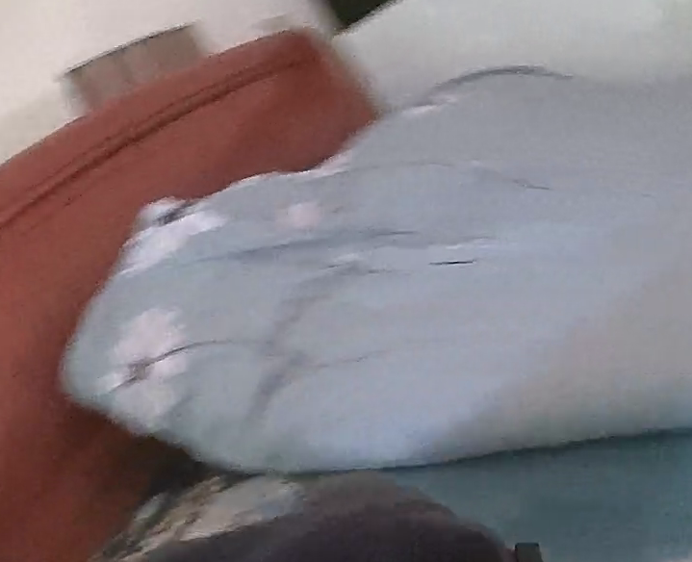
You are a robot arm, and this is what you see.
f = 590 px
[request] Calculate the distance from the spot at pixel (223, 7) to the spot at pixel (335, 203). [millimeters] Number only.
[reply] 985
[request] Give the depth of the spot at pixel (368, 351) relative to the camera. [millimeters] Number only.
[reply] 660
[request] what is distance of the spot at pixel (335, 203) to the camera
[millimeters] Number only.
[reply] 941
[request] Depth order question: does the spot at pixel (369, 344) come after the spot at pixel (446, 442) going away from the camera?
[reply] yes
[request] Is the spot at pixel (223, 7) less than 2600 millimeters away from where the picture was taken?
[reply] yes
